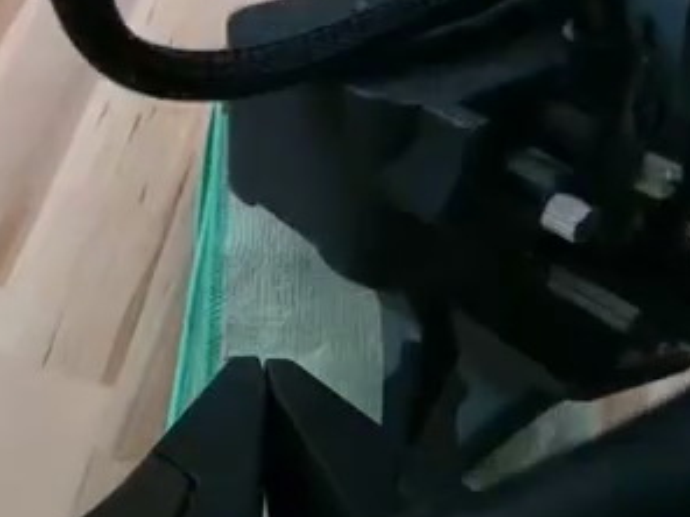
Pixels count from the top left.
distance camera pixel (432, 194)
Approximately 14.1 centimeters.

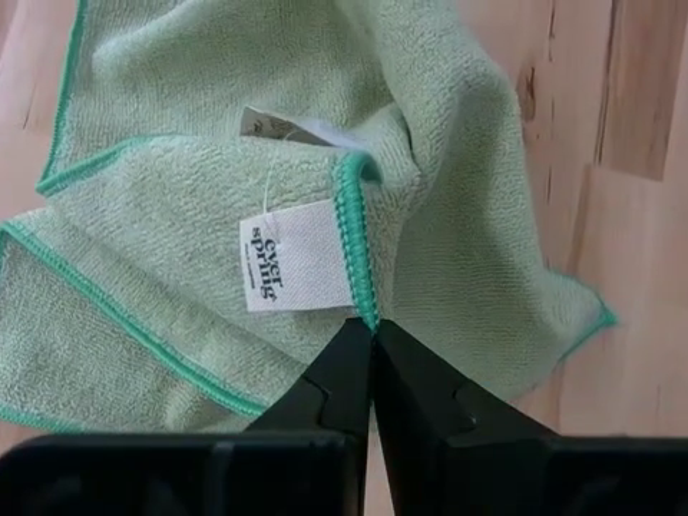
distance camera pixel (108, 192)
Approximately 18.3 centimeters.

